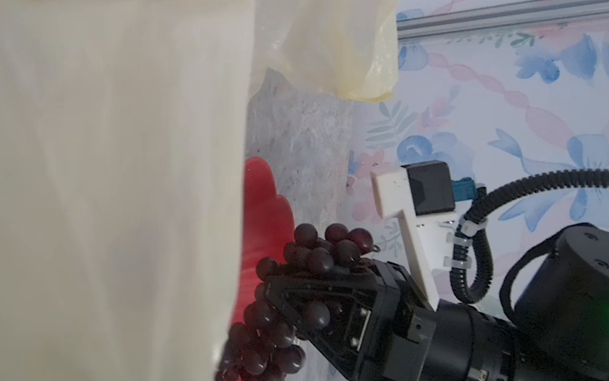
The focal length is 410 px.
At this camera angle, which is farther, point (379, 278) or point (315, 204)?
point (315, 204)

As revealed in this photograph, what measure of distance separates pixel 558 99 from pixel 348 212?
15.57 inches

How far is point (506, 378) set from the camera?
0.31 metres

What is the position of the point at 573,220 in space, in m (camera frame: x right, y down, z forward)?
(0.410, 0.041, 0.805)

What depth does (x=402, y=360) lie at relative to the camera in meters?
0.28

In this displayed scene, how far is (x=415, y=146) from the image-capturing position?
90.0 centimetres

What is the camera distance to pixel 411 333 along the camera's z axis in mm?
283

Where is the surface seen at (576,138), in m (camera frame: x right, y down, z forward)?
(0.431, -0.087, 0.828)

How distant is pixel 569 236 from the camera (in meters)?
0.29

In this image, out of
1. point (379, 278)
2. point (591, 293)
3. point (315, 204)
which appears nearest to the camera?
point (591, 293)

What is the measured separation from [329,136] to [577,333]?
19.47 inches

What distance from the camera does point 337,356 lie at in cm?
30.6

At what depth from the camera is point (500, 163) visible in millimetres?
851

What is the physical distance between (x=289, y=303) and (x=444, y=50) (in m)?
0.77

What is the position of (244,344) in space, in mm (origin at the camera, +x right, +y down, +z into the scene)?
(-47, 107, 309)

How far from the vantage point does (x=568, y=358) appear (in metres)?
0.29

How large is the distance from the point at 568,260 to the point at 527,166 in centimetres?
60.6

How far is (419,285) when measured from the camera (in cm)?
30.1

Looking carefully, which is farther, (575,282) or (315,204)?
(315,204)

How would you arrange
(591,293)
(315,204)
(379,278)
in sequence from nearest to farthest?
1. (591,293)
2. (379,278)
3. (315,204)

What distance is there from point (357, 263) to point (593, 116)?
682 millimetres

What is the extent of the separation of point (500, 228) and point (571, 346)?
57.0 centimetres
